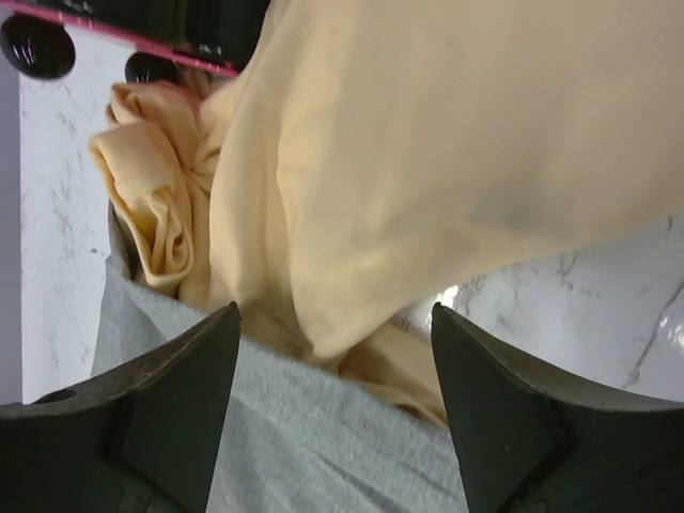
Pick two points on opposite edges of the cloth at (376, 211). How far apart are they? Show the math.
Actual size ≈ 23.2 cm
Edge pixels: (118, 211), (673, 211)
Size in pixels = 673 − 118 = 555 px
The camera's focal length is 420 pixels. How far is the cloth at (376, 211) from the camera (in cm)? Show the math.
Depth = focal length × actual size / size in pixels = 420 × 23.2 / 555 = 17.6 cm
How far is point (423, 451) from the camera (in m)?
0.183
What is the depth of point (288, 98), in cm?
18.1
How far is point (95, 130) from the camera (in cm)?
36.7
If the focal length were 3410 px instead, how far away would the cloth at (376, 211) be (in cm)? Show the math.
Depth = focal length × actual size / size in pixels = 3410 × 23.2 / 555 = 142.5 cm
